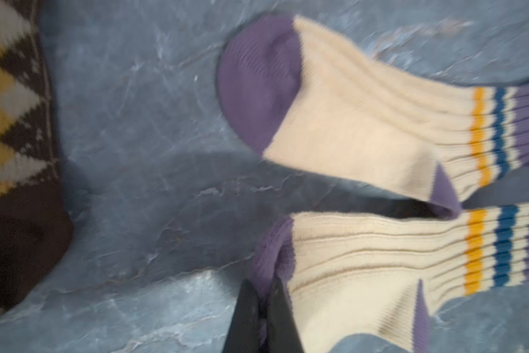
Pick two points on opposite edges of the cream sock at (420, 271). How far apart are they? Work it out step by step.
Real size ≈ 9.7 cm
Edges: (417, 219), (425, 352)
Size in pixels = √((425 - 417)² + (352 - 219)²) = 133 px
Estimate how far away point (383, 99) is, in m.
0.15
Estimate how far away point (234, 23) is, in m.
0.13
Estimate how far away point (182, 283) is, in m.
0.13
